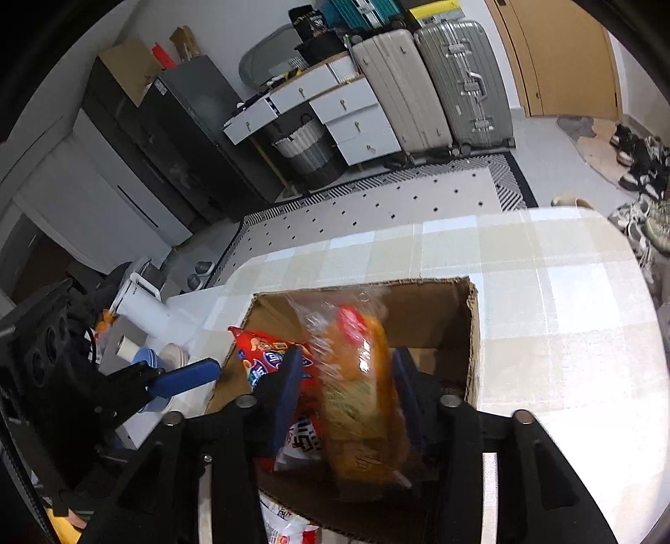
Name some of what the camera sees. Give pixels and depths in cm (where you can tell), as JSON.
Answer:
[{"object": "white appliance", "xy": [141, 306], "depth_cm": 80.9}, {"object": "open cardboard box", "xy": [472, 317]}, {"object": "clear-wrapped orange bread stick", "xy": [360, 377]}, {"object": "red chip bag", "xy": [269, 355], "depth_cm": 18.4}]

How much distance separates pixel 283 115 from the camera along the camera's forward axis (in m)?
1.438

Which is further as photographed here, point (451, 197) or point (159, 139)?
point (159, 139)

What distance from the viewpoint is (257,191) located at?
192.2 centimetres

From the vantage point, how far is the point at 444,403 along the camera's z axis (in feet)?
0.249

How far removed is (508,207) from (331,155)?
4.101 feet

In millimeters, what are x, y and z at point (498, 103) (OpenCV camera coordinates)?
(821, -1009, 926)

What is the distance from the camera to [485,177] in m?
1.097

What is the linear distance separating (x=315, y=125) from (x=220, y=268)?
1.289 meters

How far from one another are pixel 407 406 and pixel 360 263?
0.298m

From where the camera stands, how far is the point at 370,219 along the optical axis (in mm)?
1315

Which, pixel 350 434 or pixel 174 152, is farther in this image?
pixel 174 152

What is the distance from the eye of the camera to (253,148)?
1.812m

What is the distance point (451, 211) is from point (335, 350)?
114.8 cm

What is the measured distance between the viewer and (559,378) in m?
0.164

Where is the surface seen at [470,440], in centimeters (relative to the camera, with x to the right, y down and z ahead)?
(3.6, 4.3, 5.8)

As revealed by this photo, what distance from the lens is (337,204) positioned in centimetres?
154.9

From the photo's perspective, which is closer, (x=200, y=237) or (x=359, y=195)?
(x=359, y=195)
